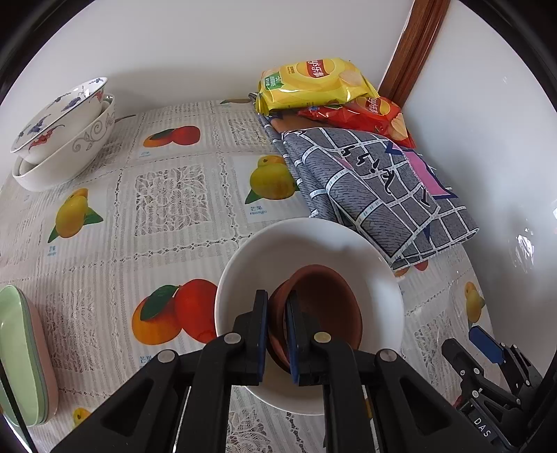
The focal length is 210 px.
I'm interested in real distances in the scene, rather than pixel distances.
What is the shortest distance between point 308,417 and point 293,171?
0.811ft

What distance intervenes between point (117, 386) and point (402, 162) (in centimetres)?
40.8

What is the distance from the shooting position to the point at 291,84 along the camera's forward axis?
9.91 inches

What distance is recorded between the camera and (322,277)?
12.7 cm

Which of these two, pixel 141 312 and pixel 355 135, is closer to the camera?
pixel 141 312

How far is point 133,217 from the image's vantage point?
0.18 m

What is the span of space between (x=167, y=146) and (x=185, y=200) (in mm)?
105

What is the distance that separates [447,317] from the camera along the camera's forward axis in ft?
0.63

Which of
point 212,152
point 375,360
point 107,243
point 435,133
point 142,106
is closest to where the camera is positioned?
point 375,360

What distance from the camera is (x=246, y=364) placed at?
66mm

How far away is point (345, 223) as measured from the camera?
7.59 inches

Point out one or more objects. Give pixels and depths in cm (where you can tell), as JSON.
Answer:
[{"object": "folded grey checked cloth", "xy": [376, 195]}, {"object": "small brown clay bowl", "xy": [324, 307], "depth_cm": 12.9}, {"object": "white bowl", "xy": [376, 275], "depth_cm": 14.3}]

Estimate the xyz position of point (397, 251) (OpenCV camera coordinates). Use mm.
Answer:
(94, 7, 146)

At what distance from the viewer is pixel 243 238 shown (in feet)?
0.64

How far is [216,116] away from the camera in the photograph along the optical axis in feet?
0.96

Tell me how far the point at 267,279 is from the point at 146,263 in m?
0.11

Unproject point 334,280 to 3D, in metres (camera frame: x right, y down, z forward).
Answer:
(0.036, 0.023, 0.127)

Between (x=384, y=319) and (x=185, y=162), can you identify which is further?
(x=185, y=162)
